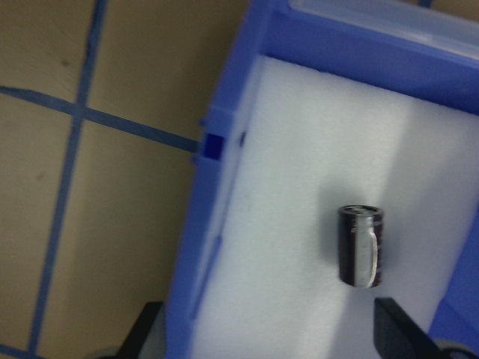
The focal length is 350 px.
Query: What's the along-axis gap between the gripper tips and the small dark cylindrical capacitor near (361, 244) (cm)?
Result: 9.5
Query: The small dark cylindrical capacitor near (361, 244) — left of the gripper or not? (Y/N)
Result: N
